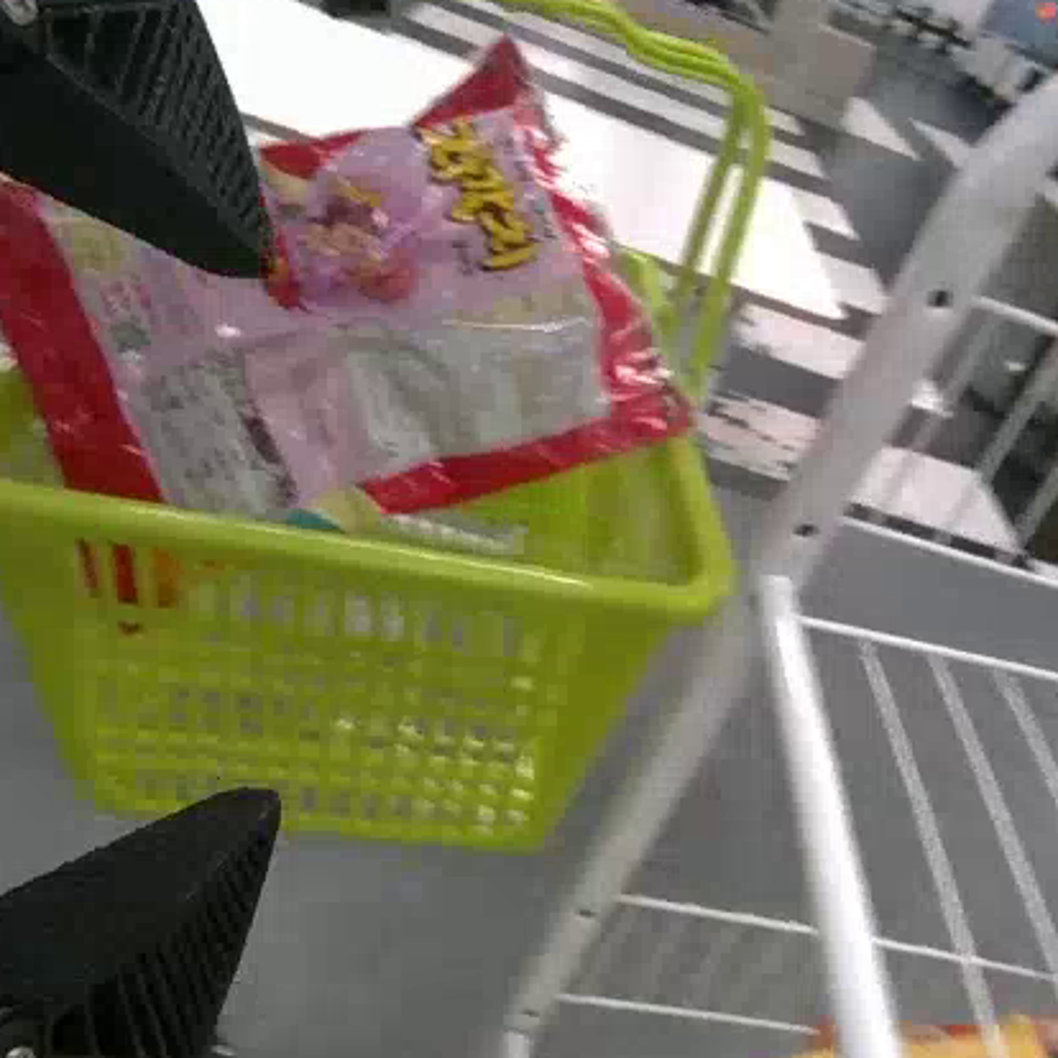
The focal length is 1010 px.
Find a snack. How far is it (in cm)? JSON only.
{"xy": [443, 343], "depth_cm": 34.9}
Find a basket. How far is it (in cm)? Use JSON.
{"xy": [425, 686], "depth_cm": 35.7}
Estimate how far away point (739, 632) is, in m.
0.307
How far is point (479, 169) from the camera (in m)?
0.358
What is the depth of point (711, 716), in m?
0.325
